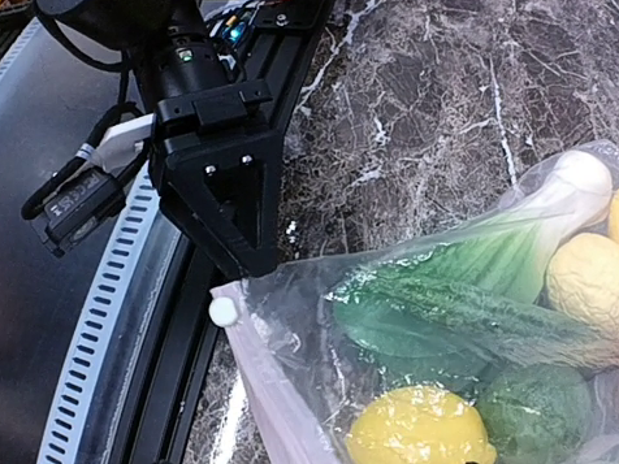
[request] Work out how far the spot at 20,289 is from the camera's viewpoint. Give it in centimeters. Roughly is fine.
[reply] 36 centimeters
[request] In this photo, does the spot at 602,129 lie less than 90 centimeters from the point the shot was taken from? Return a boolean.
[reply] true
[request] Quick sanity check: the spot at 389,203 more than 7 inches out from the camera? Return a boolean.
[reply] true
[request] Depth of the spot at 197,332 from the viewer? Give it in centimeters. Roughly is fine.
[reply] 32 centimeters
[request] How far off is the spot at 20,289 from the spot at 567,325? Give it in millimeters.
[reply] 449 millimeters
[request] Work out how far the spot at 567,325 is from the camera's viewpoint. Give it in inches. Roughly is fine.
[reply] 9 inches
